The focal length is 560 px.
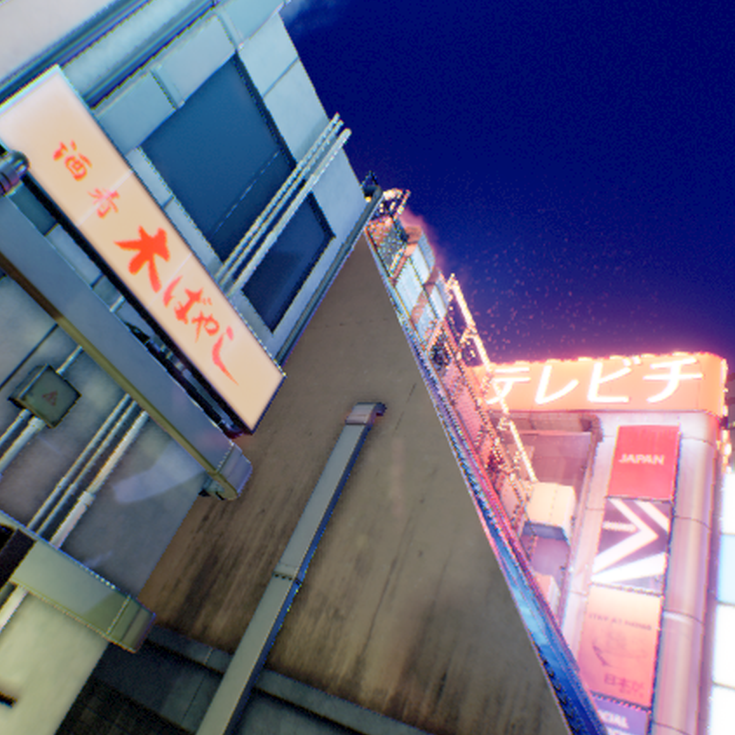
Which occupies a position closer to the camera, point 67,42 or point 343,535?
point 67,42

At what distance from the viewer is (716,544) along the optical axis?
2772cm

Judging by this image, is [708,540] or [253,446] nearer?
[253,446]

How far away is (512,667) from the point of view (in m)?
4.31

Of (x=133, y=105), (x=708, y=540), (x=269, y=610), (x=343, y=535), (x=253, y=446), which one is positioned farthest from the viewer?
(x=708, y=540)

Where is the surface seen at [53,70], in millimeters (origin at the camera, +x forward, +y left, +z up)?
(3528, 2000, 1859)

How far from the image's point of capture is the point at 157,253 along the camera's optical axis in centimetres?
410

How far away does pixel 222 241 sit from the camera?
16.9ft

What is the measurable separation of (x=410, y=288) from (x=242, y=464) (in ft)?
38.7

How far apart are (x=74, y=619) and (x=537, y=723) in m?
3.44

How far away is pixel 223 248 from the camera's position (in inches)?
203

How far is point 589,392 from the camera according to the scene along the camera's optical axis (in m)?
33.4

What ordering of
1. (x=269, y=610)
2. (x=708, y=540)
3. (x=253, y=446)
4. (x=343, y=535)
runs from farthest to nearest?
(x=708, y=540), (x=253, y=446), (x=343, y=535), (x=269, y=610)

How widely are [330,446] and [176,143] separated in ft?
12.6

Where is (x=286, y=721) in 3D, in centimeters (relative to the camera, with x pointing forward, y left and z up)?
(461, 73, -316)

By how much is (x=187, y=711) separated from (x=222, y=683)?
1.98ft

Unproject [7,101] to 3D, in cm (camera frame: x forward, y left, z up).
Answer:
(327, 215, 157)

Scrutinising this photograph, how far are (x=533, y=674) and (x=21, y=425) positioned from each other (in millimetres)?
4146

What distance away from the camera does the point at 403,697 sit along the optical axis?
4.43m

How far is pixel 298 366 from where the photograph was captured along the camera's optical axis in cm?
866

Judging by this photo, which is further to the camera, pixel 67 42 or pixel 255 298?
pixel 255 298

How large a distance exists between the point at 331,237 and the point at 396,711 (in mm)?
4893

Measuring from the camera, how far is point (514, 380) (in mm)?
36436
